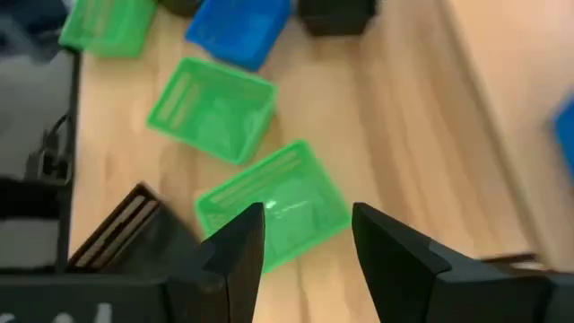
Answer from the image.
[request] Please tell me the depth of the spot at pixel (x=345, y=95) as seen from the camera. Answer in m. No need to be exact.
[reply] I'd estimate 0.41 meters.
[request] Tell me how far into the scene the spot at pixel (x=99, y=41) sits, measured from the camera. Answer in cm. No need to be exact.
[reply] The spot at pixel (x=99, y=41) sits about 46 centimeters away.
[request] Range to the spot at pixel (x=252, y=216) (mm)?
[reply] Its depth is about 91 millimeters.
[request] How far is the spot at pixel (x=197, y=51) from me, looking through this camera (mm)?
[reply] The spot at pixel (x=197, y=51) sits about 478 millimeters away.
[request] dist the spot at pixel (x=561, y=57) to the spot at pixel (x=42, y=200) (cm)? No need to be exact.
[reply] I get 65 centimeters.
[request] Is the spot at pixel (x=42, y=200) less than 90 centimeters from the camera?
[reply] Yep.
